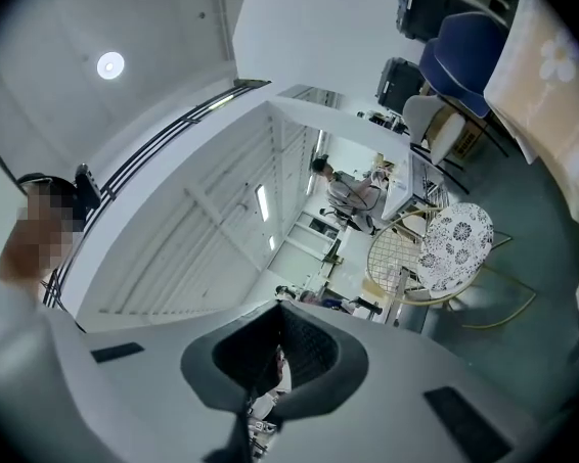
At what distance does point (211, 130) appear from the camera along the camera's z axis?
133.0cm

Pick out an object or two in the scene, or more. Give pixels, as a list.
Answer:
- chair [452,243]

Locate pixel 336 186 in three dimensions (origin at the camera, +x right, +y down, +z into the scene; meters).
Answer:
(0.565, -0.540, 1.787)

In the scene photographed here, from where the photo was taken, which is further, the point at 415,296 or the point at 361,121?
the point at 361,121

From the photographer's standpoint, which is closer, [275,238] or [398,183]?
[398,183]

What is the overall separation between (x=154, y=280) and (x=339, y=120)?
3.093 meters

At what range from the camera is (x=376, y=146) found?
151.8 cm

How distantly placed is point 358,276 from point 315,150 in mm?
3800

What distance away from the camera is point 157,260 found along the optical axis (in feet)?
5.098

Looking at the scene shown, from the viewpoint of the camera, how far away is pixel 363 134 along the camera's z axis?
1.502 meters

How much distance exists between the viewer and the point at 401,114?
124.9cm

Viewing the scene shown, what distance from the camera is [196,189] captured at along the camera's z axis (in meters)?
1.496

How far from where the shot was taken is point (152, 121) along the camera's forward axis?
2030 mm

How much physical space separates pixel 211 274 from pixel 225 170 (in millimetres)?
2148

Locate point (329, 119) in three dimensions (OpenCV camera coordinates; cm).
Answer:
(49.3, -133.0, 156.1)

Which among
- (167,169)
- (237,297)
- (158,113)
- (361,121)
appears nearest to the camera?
(167,169)

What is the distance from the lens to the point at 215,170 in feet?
6.051

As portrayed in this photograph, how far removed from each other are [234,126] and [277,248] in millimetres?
4335
